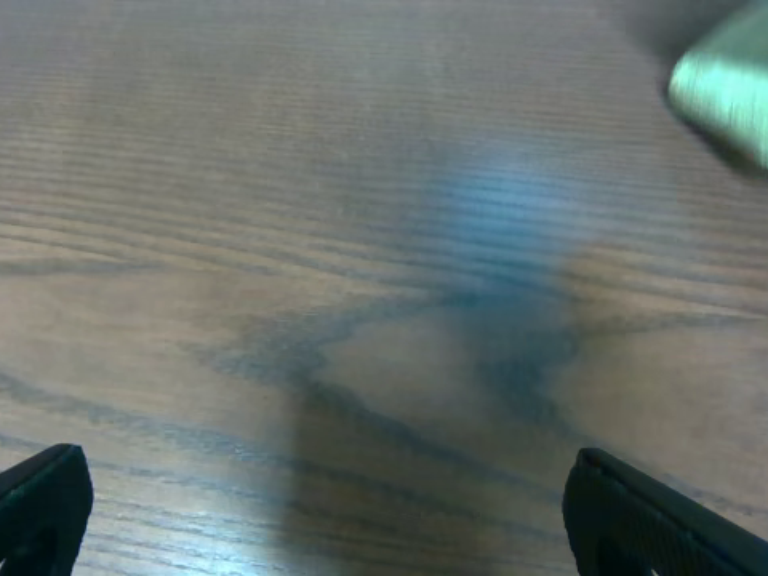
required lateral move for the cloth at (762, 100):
right
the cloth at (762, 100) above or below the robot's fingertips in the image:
above
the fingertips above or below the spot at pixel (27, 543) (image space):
above
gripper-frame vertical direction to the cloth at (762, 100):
up
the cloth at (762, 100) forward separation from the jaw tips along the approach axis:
15.9 centimetres
